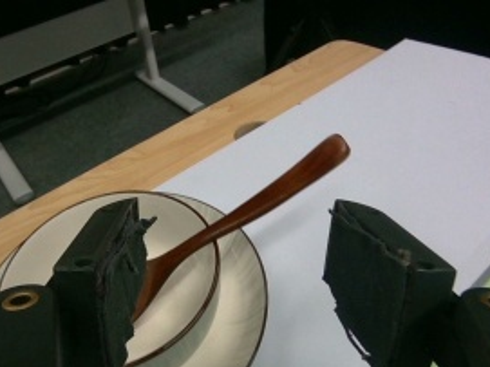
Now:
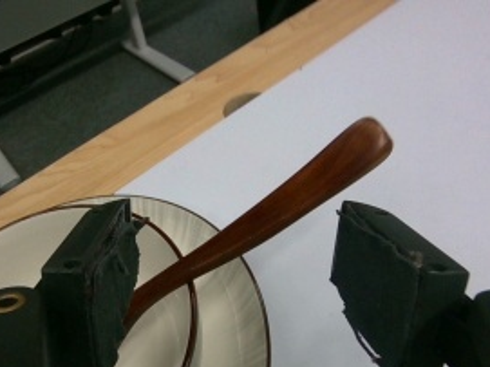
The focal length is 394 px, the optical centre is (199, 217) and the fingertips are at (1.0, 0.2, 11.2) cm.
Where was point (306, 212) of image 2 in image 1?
[296, 192]
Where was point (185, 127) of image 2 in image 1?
[201, 146]
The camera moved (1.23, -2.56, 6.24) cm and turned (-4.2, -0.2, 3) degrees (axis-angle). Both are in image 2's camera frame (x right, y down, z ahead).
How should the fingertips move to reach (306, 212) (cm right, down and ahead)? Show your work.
In image 1: (296, 192)
Lens distortion: small
With the camera's turn undone = (296, 192) rotated by (4.2, 0.2, -3) degrees = (296, 158)
Disparity in y = 158 - 212 = -54 px
Pixels from centre = 158 - 217 = -59 px
Depth = (focal length × move down - pixels from centre × move ahead) / disparity = (394 × (-2.56) - (-59) × 6.24) / (-54) = (-1008.64 - (-368.16)) / (-54) = -640.48 / (-54) = 11.9 cm
Right of the camera = (x - centre x) × depth / focal length = (306 - 199) × 11.9 / 394 = 3.2 cm
Down from the camera = (y - centre y) × depth / focal length = (212 - 217) × 11.9 / 394 = -0.2 cm
Offset = (right, down, depth) - fingertips = (3.2, -0.2, 11.9) - (1.0, 0.2, 11.2) = (2.2, -0.4, 0.7) cm
If I closed now, would that point be between the fingertips? maybe
